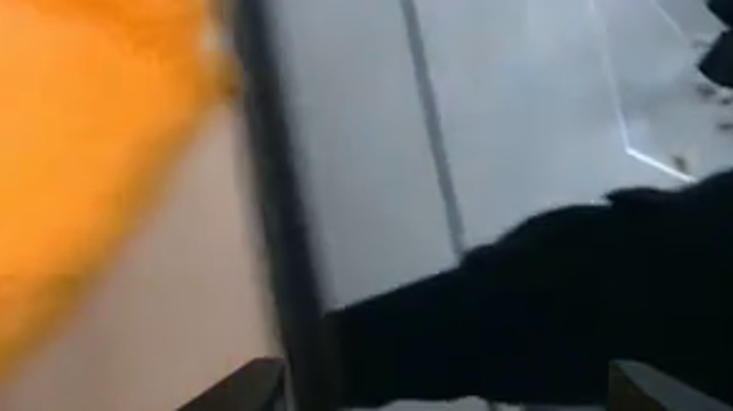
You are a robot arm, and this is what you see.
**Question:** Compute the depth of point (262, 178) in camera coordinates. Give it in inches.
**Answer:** ~7.1 in

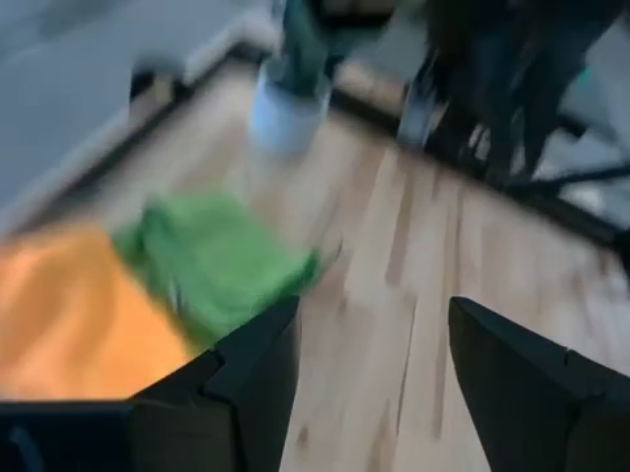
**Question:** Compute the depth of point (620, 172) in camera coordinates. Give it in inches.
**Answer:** ~24.1 in

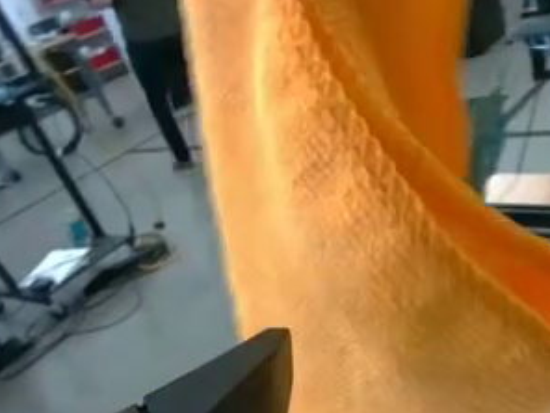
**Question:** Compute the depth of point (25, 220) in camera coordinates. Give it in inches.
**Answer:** ~166.7 in

